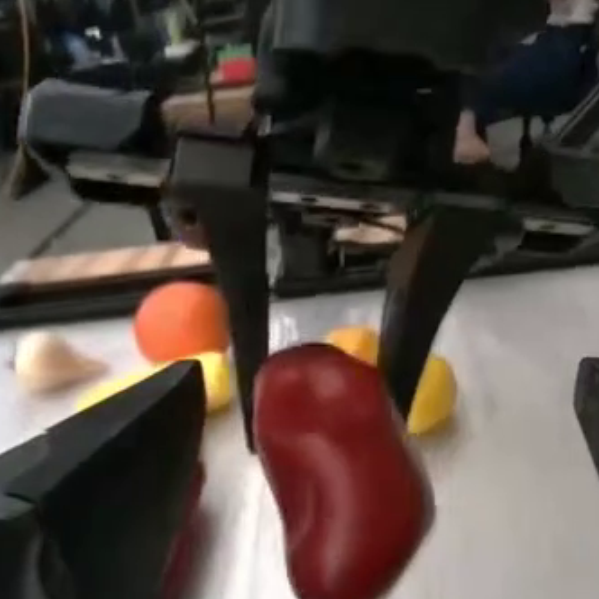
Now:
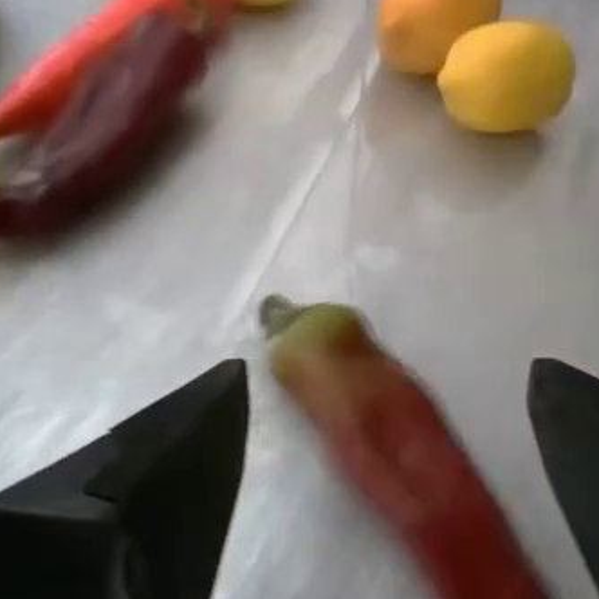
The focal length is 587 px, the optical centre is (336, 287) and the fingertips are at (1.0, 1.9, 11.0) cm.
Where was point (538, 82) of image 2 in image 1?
[438, 386]
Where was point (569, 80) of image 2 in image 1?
[454, 377]
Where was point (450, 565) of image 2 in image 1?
out of view
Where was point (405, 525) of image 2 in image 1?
out of view
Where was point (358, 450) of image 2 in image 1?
out of view
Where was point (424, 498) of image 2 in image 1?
out of view
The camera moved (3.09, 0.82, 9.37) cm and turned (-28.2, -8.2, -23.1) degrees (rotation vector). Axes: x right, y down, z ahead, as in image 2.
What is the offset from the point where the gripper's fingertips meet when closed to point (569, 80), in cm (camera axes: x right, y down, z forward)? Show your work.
In image 1: (454, 377)
Lens distortion: small
With the camera's turn undone = (454, 377) rotated by (28.2, 8.2, 23.1) degrees = (561, 147)
Disparity in y = 147 - 80 = 67 px
Pixels from centre = 147 - 287 = -140 px
Depth = (focal length × move down - pixels from centre × move ahead) / disparity = (587 × 0.82 - (-140) × 9.37) / 67 = (481.34 - (-1311.8)) / 67 = 1793.14 / 67 = 26.8 cm
Right of the camera = (x - centre x) × depth / focal length = (569 - 336) × 26.8 / 587 = 10.6 cm
Down from the camera = (y - centre y) × depth / focal length = (80 - 287) × 26.8 / 587 = -9.5 cm
From the fingertips = (right, down, depth) - fingertips = (10.6, -9.5, 26.8) - (1.0, 1.9, 11.0) = (9.6, -11.4, 15.8) cm
Is that point where the fingertips would close? no
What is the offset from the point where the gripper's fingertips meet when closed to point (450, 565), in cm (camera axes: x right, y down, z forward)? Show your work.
In image 1: out of view, so can't triangulate
Estimated depth ≈ 16.0 cm
Right of the camera = (x - centre x) × depth / focal length = (450 - 336) × 16.0 / 587 = 3.1 cm
Down from the camera = (y - centre y) × depth / focal length = (565 - 287) × 16.0 / 587 = 7.6 cm
From the fingertips = (right, down, depth) - fingertips = (3.1, 7.6, 16.0) - (1.0, 1.9, 11.0) = (2.1, 5.7, 5.0) cm
Is that point where the fingertips would close? no
